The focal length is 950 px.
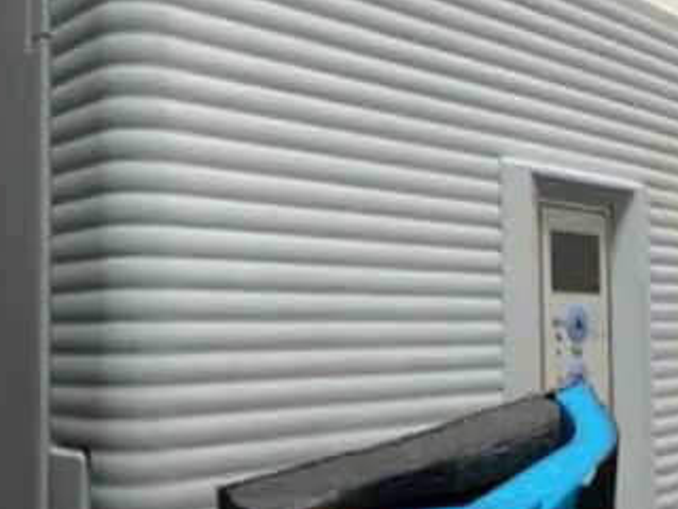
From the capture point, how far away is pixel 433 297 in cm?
26.5

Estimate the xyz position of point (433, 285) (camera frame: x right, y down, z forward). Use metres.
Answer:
(0.026, 0.009, 0.266)

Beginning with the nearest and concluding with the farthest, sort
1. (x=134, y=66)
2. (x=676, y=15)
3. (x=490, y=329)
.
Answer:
(x=134, y=66), (x=490, y=329), (x=676, y=15)

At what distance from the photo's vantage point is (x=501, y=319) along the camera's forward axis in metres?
0.281

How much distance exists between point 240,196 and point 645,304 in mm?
168

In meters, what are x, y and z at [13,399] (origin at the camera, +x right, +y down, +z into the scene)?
(-0.080, 0.036, 0.246)

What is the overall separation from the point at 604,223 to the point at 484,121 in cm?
6.9

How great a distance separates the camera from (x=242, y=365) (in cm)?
22.8

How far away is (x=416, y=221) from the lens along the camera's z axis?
263 mm

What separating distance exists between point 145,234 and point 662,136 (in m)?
0.210

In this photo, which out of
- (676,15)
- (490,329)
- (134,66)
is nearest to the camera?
(134,66)

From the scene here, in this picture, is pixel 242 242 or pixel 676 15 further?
pixel 676 15

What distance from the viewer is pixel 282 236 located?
0.237 m

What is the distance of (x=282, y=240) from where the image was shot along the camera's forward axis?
23.7 cm

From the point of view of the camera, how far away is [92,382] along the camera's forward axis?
0.717 ft

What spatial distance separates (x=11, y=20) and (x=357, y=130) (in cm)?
9.0

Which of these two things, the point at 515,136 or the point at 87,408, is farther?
the point at 515,136

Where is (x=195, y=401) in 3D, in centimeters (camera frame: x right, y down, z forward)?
(-3.2, 3.4, 22.1)

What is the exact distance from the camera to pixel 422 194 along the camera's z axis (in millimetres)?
265

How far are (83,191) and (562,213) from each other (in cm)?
15.4

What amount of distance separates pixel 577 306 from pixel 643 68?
0.095 m

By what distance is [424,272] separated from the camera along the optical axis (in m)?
0.264

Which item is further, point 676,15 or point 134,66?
point 676,15
